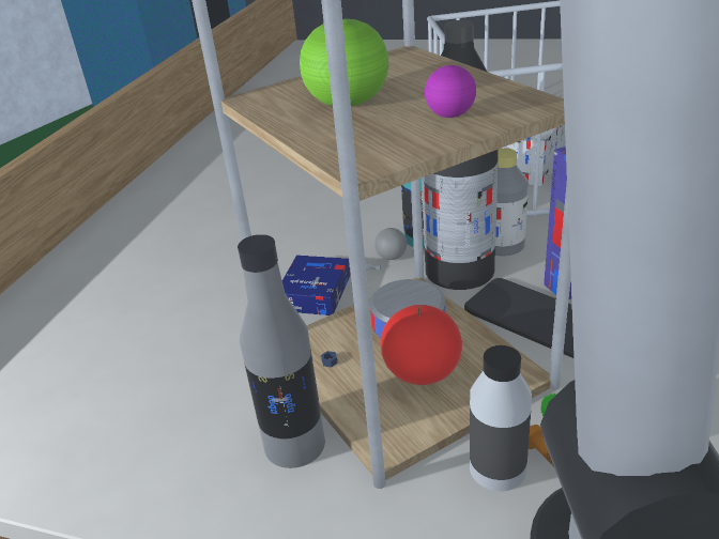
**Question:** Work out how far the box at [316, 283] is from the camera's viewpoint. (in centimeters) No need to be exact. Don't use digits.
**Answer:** eighty-seven centimetres

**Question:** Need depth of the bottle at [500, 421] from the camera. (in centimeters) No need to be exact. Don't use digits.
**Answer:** fifty-eight centimetres

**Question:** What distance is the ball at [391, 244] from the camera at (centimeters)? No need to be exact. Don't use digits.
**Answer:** ninety-two centimetres

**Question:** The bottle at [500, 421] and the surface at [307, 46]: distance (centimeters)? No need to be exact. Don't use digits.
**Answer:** thirty-four centimetres

